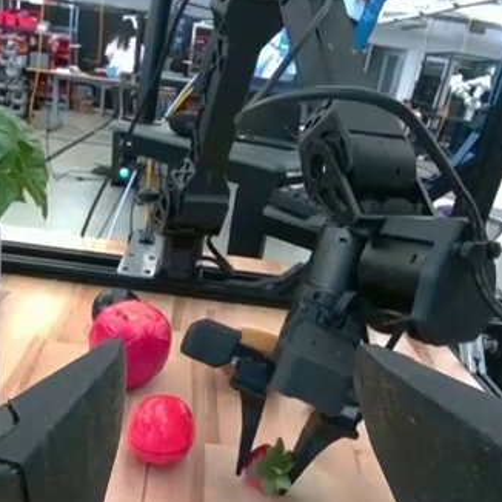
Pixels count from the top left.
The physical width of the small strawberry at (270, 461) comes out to 34mm.
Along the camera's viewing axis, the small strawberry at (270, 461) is 378mm out.
